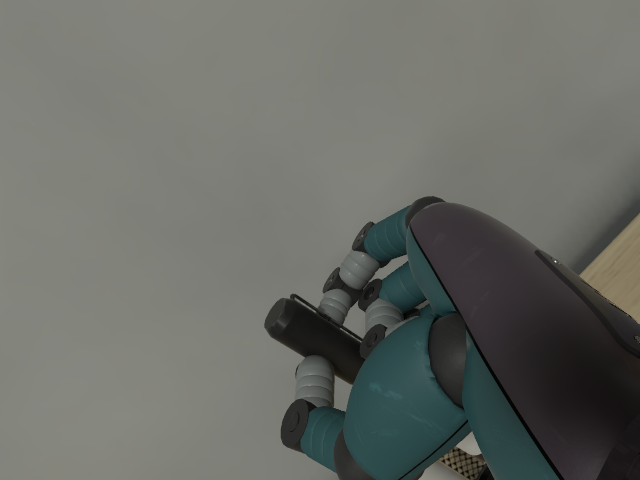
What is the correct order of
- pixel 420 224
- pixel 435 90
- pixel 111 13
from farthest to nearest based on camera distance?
pixel 435 90 > pixel 111 13 > pixel 420 224

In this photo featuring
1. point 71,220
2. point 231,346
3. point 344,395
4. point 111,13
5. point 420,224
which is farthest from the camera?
point 344,395

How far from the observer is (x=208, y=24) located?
8.47 inches

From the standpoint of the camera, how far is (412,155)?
265mm

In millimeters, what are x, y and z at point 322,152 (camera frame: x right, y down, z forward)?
(2, -53, 250)

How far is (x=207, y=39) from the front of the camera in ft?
0.712

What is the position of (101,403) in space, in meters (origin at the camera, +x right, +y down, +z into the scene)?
(-0.143, 0.107, 0.269)

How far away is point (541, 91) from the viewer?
272 millimetres

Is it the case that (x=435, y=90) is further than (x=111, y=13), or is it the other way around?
(x=435, y=90)

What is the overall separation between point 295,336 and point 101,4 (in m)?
0.187

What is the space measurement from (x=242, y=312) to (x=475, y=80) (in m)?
0.211

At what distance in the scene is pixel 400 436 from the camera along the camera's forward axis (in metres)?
0.098

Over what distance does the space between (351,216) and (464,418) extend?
18.5 centimetres

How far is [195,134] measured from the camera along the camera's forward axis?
0.231 meters

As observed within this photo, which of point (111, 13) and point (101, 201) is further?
point (101, 201)

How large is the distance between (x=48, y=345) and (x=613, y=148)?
404mm

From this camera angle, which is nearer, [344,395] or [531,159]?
[531,159]

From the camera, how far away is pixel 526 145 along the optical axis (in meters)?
0.282

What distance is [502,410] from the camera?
7.5 cm

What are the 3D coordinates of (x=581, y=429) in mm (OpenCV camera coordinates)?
(41, 30, 65)

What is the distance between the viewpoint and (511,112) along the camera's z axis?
271 mm

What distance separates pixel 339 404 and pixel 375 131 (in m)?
0.204

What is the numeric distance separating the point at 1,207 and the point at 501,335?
0.824 ft
